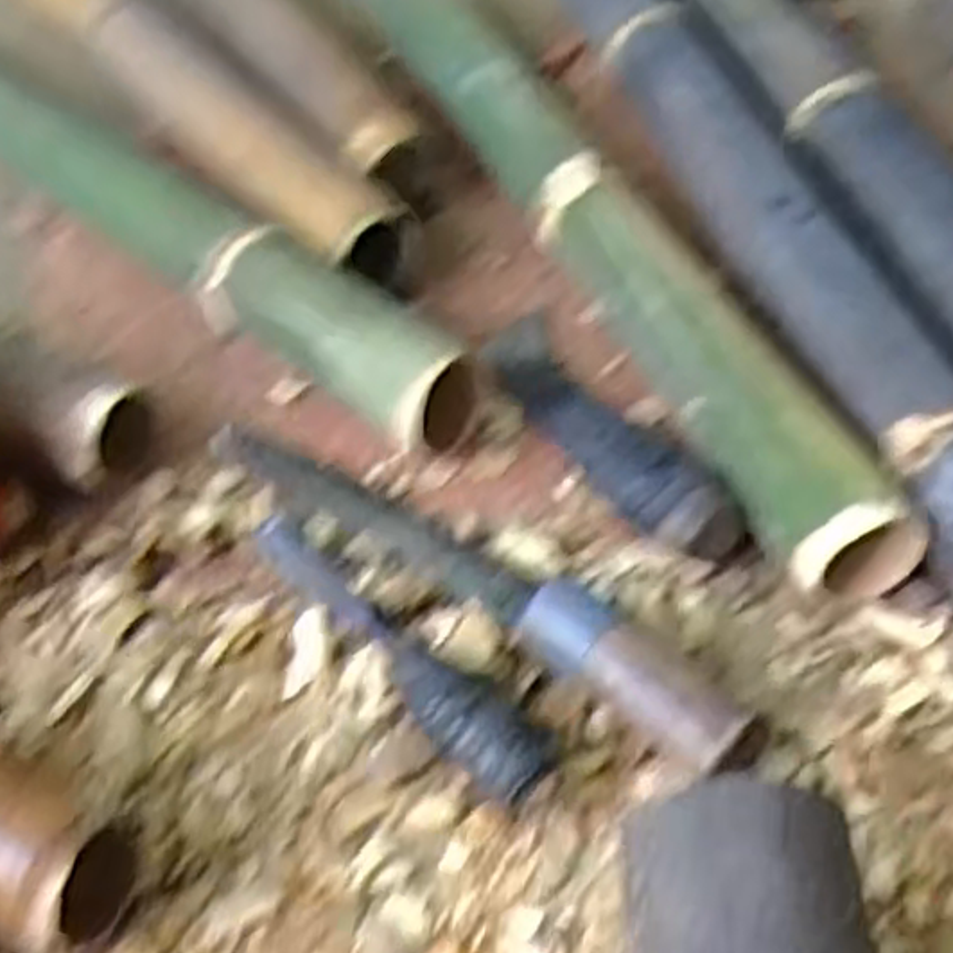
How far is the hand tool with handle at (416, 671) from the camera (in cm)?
53.9
